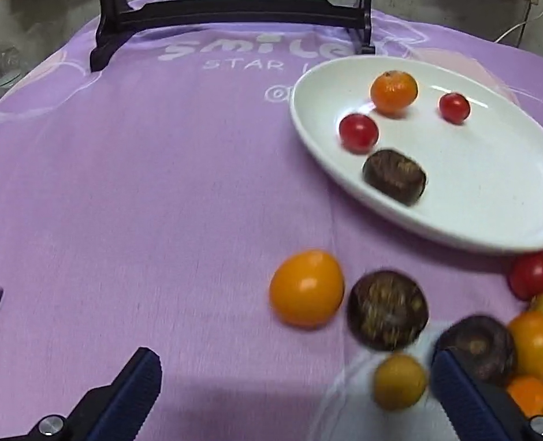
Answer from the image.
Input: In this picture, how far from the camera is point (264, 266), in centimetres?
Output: 19.8
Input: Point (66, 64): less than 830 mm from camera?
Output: yes
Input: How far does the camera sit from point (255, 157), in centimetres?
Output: 26.0
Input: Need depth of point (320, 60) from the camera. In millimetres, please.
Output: 375
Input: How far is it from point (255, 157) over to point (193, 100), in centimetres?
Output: 10.4
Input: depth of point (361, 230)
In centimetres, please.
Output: 21.6
